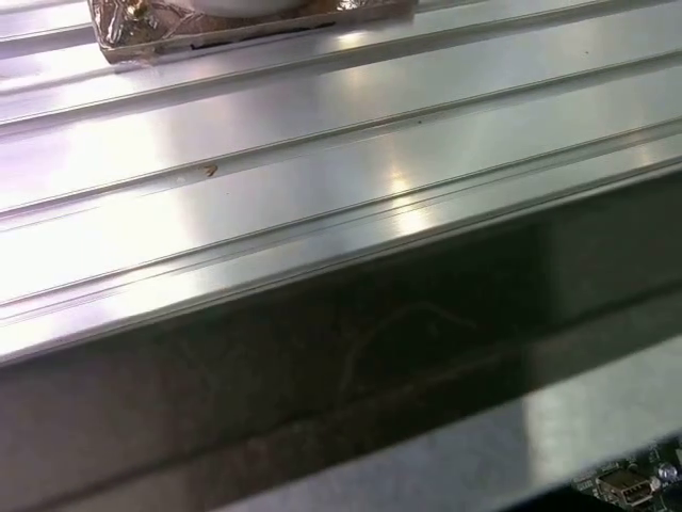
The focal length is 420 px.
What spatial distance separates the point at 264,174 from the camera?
0.211 meters

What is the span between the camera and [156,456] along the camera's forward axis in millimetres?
174

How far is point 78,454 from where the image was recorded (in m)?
0.171

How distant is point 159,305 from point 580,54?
0.269 m

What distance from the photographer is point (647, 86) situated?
24.8 cm

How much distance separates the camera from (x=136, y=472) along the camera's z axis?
17.2cm

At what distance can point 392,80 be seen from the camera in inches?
8.86

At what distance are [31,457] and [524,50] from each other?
1.026ft

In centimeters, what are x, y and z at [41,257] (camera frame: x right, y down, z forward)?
(-13.7, -0.2, 19.1)

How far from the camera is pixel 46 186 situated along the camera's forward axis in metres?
0.194

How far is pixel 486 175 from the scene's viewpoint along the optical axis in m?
0.226

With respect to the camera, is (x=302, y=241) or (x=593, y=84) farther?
(x=593, y=84)

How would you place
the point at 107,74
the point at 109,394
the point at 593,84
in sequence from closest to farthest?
the point at 109,394 → the point at 107,74 → the point at 593,84

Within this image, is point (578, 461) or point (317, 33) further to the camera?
point (317, 33)

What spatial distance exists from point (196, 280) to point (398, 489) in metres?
0.129

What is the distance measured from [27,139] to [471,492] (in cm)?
25.6

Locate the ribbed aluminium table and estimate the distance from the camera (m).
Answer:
(319,128), 0.217 m

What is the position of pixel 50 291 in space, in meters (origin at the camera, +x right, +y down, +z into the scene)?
(-0.132, 0.014, 0.190)
